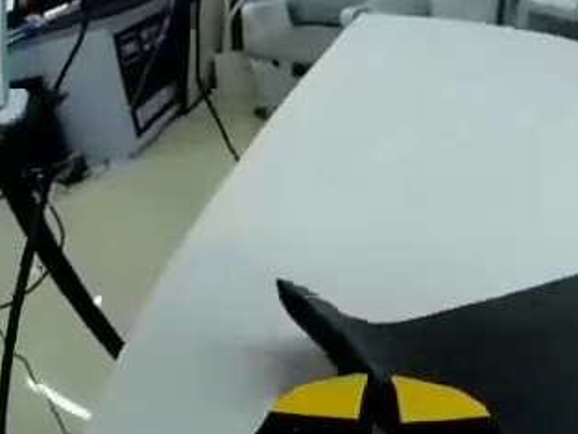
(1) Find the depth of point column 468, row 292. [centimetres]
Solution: 22.2 centimetres
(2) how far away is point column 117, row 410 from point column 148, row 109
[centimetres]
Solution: 193.2 centimetres
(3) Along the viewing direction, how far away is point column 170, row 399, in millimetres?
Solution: 194 millimetres
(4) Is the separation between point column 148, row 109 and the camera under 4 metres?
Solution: yes
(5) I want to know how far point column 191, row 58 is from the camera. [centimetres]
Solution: 203.4 centimetres
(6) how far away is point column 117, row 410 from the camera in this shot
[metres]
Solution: 0.190 metres
